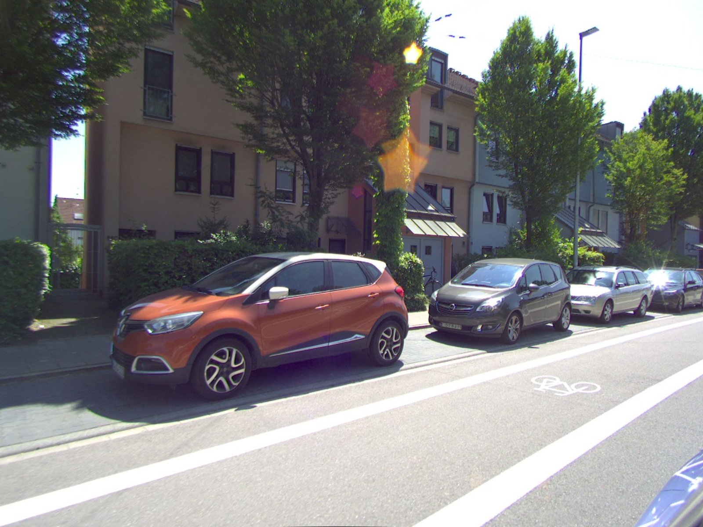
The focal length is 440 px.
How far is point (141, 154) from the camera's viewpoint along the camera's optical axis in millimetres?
13151

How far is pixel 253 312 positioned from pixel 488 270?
7100 mm

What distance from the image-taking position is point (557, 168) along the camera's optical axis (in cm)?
1671

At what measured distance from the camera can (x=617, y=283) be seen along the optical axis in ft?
40.2

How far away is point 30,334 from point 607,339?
35.1ft

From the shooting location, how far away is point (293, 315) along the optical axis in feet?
17.2

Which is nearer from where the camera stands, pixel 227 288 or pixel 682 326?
pixel 227 288

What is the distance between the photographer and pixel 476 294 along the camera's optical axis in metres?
8.54

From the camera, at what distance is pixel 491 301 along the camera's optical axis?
8.24 metres

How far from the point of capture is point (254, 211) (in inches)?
600

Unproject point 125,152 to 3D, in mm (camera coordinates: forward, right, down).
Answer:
(12907, -6812, -3221)

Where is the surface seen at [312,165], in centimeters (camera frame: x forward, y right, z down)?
(1142, -103, -249)

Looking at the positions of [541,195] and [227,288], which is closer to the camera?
[227,288]

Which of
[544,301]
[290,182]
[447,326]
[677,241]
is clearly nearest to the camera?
[447,326]

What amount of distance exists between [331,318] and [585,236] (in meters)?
19.7

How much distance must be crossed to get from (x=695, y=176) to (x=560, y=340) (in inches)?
1028

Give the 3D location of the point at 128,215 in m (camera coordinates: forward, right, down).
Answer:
(12.98, -6.76, -1.40)

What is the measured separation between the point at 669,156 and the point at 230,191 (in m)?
24.1

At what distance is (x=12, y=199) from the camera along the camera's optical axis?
36.6 feet

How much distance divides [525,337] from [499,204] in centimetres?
1713

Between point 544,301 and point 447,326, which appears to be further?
point 544,301

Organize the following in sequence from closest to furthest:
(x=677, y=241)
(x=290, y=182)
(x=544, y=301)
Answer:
(x=544, y=301), (x=290, y=182), (x=677, y=241)

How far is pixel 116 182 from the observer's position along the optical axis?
41.1 feet
